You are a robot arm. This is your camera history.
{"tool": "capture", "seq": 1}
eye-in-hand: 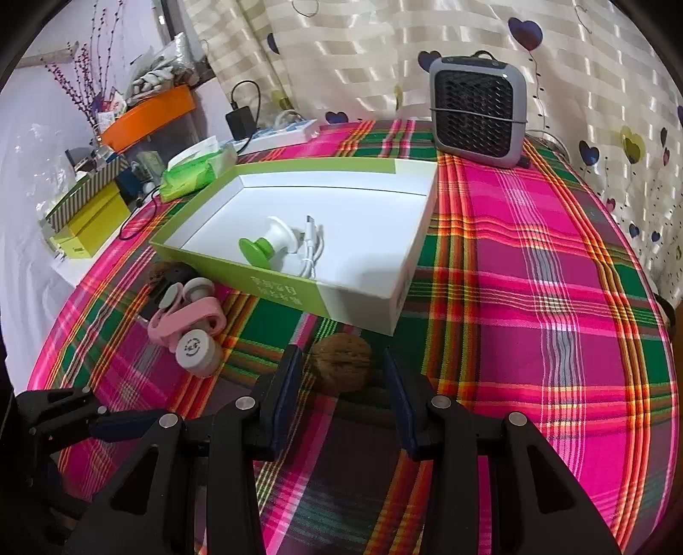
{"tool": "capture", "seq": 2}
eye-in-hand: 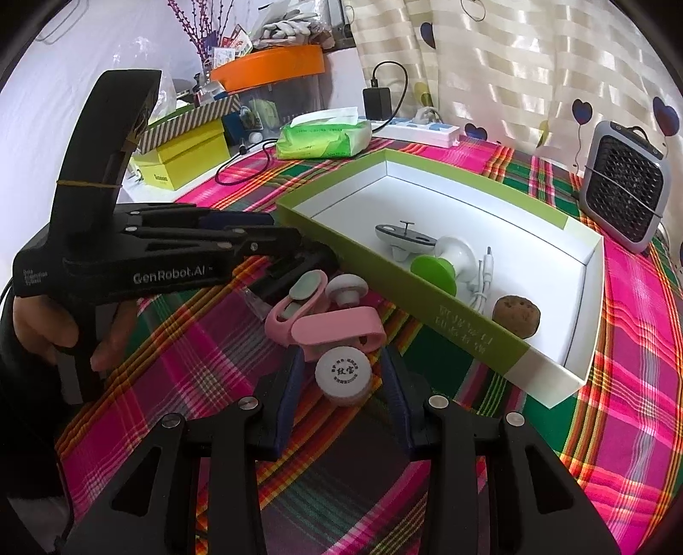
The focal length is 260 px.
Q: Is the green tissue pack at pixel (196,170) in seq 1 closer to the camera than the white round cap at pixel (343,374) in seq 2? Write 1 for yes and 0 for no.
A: 0
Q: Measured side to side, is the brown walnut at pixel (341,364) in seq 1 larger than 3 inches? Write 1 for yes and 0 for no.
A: 0
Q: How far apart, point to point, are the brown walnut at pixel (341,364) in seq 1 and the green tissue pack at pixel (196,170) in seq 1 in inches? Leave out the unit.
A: 15.8
